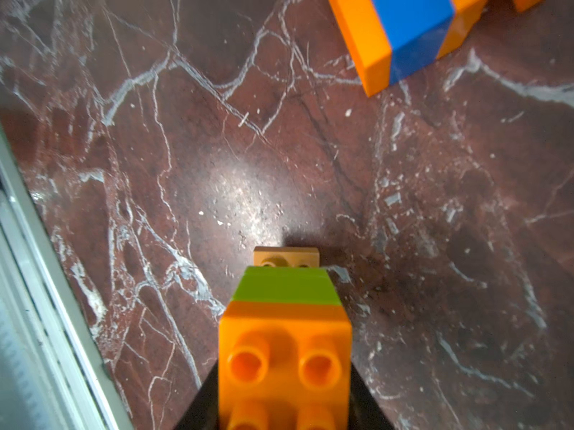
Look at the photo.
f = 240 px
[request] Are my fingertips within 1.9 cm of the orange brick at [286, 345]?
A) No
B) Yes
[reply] A
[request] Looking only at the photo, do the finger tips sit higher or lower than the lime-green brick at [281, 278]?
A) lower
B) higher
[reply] A
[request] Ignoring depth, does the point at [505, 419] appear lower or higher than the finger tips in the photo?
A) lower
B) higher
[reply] A
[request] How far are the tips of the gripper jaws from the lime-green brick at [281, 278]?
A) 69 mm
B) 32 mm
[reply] B
